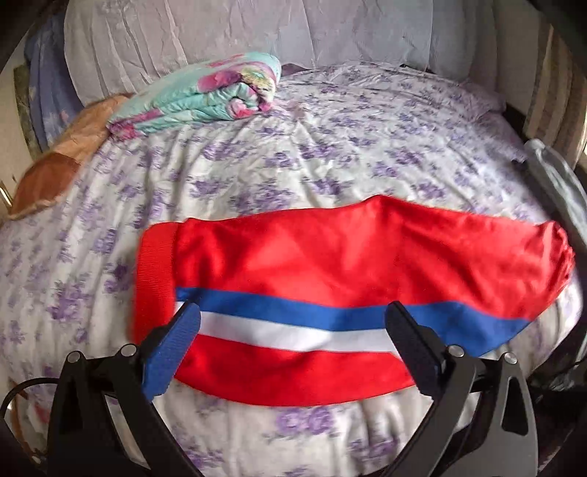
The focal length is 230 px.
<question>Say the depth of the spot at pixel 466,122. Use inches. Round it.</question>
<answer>22 in from the camera.</answer>
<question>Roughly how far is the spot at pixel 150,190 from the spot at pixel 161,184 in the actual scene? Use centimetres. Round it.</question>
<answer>Somewhere around 2 cm.</answer>
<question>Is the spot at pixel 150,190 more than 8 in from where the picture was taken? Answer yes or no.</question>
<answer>Yes</answer>
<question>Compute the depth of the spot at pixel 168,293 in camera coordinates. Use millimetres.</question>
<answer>Around 136 mm.</answer>
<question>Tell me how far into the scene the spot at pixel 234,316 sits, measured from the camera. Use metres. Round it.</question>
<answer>Maybe 0.14 m.</answer>
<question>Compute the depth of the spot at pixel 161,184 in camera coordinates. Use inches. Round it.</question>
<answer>Maybe 11 in.</answer>
